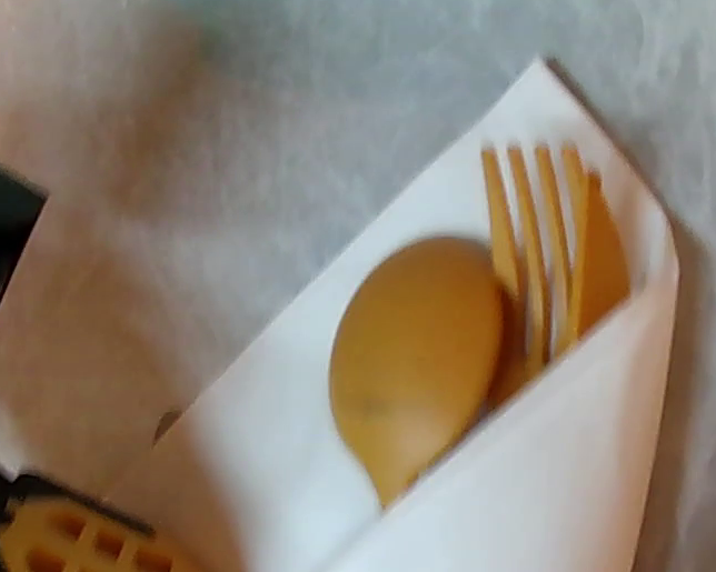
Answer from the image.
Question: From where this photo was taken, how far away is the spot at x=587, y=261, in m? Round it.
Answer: 0.11 m

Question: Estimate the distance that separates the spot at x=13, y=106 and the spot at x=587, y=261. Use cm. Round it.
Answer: 26 cm

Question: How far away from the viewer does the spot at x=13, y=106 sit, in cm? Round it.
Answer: 29 cm

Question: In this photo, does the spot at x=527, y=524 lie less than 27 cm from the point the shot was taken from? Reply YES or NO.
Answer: YES

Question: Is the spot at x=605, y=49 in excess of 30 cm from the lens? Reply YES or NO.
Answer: NO

